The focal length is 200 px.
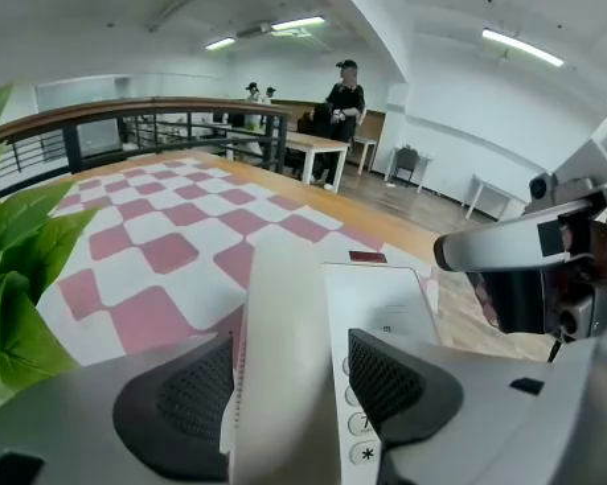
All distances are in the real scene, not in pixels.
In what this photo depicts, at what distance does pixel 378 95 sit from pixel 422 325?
16.505ft

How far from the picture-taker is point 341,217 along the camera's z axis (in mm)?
413

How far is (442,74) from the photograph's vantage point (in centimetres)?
273.9

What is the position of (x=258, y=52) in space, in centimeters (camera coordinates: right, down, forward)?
(-121.9, -550.0, 428.1)

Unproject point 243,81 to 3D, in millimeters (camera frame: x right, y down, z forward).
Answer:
(-1772, -4970, 4911)

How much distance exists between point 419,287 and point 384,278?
0.040 m

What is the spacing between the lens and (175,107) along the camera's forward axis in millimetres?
690

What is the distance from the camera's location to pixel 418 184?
12.781 ft

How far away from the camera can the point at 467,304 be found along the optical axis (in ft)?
4.299

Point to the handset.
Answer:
(286, 342)

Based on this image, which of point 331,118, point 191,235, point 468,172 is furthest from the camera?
point 468,172

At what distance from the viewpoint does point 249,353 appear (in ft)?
0.290

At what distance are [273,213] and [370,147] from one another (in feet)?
15.651

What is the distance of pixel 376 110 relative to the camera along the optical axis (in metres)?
3.810

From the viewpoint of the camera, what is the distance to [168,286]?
197 mm

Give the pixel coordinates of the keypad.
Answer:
[361, 422]

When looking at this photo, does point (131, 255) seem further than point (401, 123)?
No

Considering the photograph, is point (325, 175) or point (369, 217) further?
point (325, 175)

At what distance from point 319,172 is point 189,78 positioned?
547.6 centimetres
